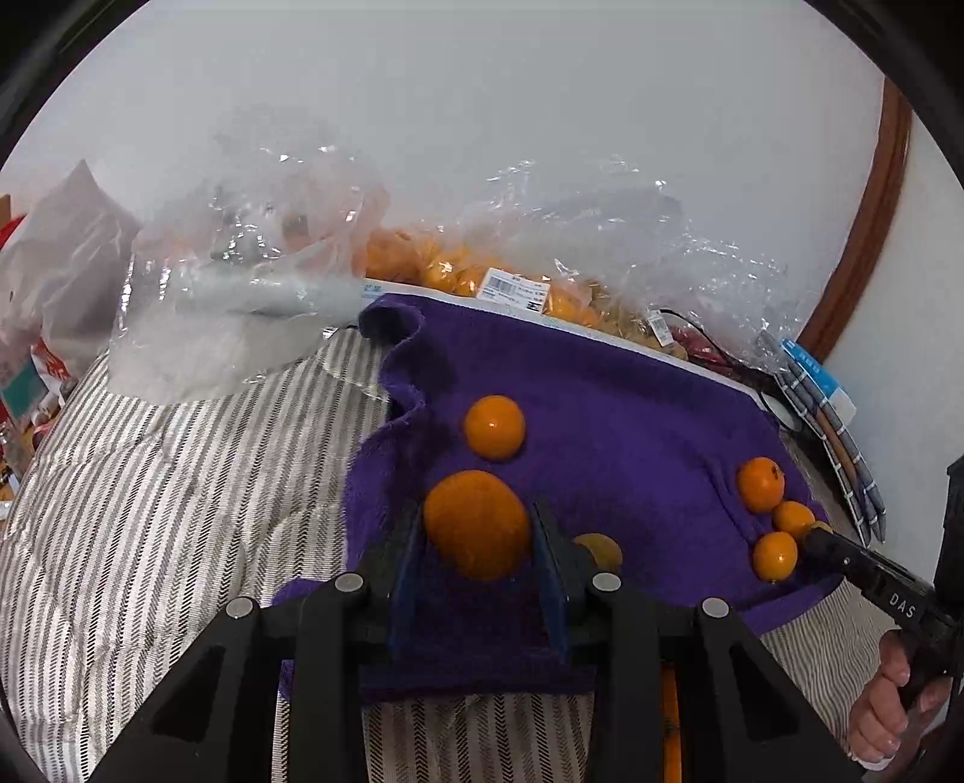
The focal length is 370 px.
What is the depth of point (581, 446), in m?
0.218
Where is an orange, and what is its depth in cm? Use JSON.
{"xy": [476, 523], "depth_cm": 10.8}
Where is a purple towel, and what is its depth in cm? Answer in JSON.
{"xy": [634, 450], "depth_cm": 23.2}
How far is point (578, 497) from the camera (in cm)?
18.9
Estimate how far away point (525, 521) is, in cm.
11.5
